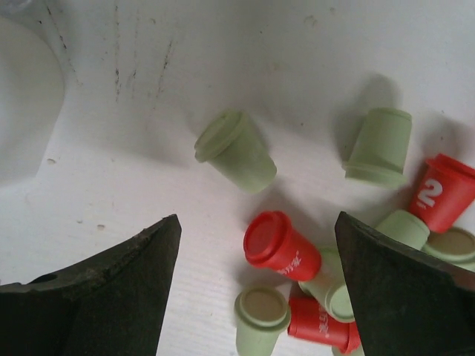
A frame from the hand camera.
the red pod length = 5 cm
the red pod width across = 3 cm
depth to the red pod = 16 cm
